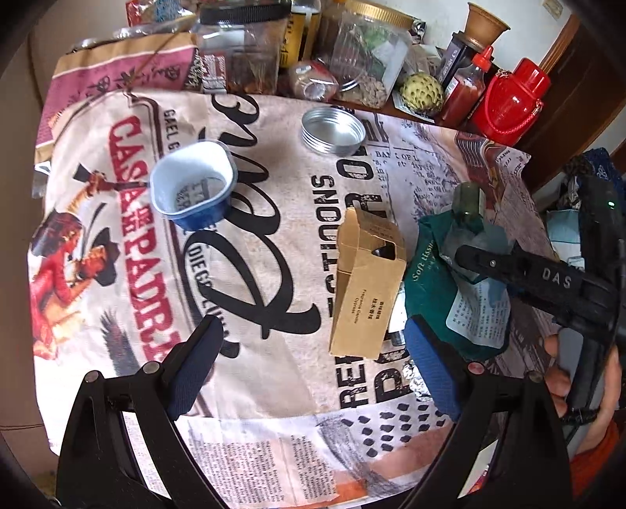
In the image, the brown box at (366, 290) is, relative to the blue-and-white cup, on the right.
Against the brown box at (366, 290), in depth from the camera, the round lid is farther.
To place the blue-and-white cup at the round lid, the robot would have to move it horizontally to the right in the image.
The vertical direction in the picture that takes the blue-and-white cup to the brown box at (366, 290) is down.
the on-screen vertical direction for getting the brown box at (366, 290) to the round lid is up
